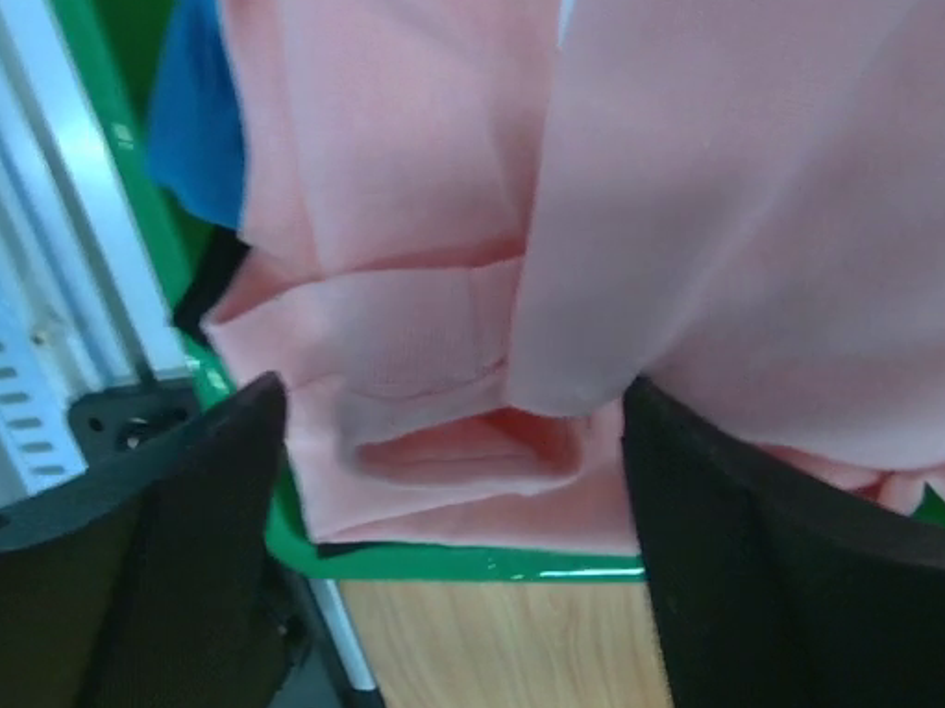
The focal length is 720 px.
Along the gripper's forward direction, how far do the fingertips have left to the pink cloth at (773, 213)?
0.9cm

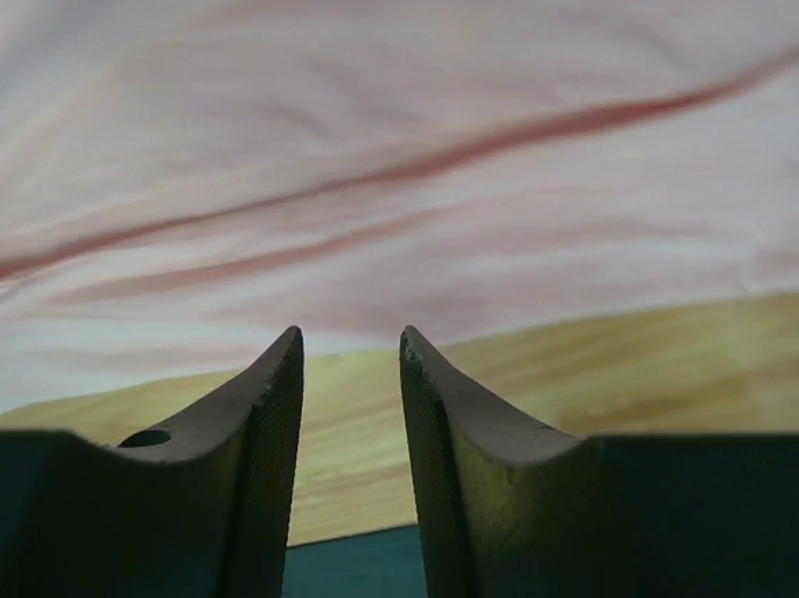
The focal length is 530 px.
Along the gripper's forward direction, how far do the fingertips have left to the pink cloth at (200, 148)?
10.7cm

